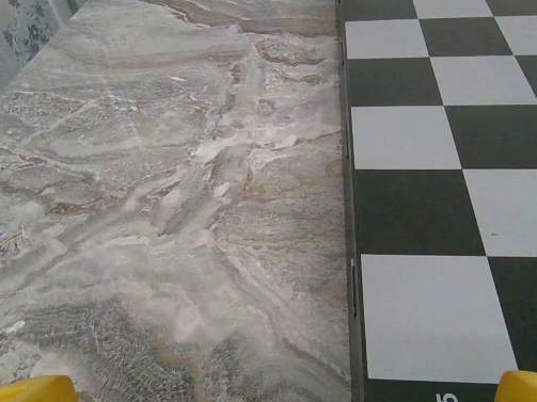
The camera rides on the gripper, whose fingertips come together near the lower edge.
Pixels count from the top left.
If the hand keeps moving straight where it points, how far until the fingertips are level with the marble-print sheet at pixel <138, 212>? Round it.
About 0.12 meters
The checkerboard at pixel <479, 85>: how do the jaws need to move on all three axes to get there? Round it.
0.09 meters right, 0.05 meters up and 0.13 meters forward
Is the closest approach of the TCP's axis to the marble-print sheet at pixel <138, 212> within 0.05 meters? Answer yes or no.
No
